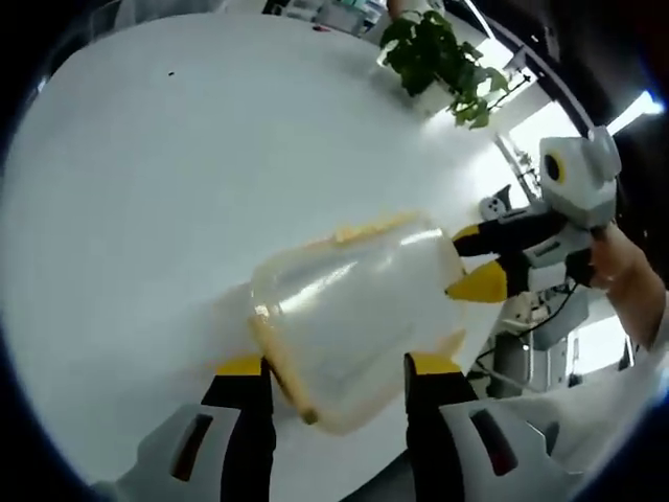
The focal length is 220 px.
### Need the farther of the spot at pixel (491, 99) and the spot at pixel (492, 314) from the camera.
spot at pixel (491, 99)

### From this vantage point, how far off is the spot at pixel (522, 176)? (in cm)
214.3

### Let me know the depth of the spot at pixel (367, 420). (in cm)
16.8

### Checking: how far is the spot at pixel (352, 65) from my camera right now? (in cm)
44.3

### How far off is the spot at pixel (199, 401) from whoever took this picture? (in cm)
11.2

### what is distance of the spot at pixel (445, 374) to the camera
(in cm)
7.4

